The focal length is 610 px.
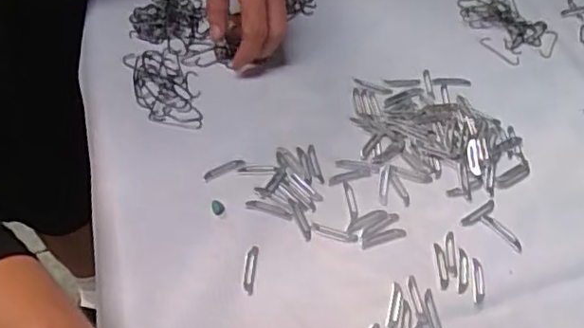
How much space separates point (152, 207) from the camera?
45.5 centimetres

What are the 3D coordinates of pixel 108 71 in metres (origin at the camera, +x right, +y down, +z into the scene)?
(-0.159, -0.080, 0.532)

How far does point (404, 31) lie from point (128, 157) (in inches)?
10.67

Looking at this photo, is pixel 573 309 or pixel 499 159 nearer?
pixel 573 309

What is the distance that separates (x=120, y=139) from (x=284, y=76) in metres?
0.149

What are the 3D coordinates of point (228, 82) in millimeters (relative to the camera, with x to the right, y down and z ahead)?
(-55, -70, 523)

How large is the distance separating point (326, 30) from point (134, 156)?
21.6cm

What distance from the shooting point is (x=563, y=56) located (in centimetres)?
54.2

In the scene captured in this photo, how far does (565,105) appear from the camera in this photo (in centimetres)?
49.9

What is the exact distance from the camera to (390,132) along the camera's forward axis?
19.26 inches

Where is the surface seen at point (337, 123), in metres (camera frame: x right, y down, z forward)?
(0.036, -0.033, 0.495)

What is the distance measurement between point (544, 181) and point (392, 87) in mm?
144

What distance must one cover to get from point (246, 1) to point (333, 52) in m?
0.101

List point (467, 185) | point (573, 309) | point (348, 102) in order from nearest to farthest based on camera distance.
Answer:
point (573, 309) < point (467, 185) < point (348, 102)

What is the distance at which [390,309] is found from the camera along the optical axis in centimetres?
39.6

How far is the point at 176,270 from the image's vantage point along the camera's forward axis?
42.3cm

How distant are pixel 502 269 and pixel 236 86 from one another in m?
0.258

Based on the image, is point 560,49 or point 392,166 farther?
point 560,49

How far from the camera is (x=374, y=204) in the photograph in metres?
0.448

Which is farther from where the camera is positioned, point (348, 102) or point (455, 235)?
point (348, 102)

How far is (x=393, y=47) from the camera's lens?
1.793ft

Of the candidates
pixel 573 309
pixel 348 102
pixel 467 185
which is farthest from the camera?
pixel 348 102

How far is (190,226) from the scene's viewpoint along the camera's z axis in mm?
440
